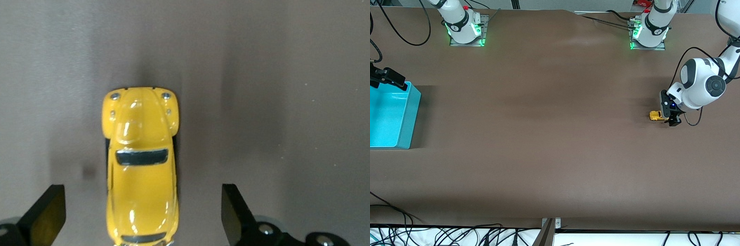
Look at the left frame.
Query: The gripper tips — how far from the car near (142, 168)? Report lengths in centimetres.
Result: 2.1 cm
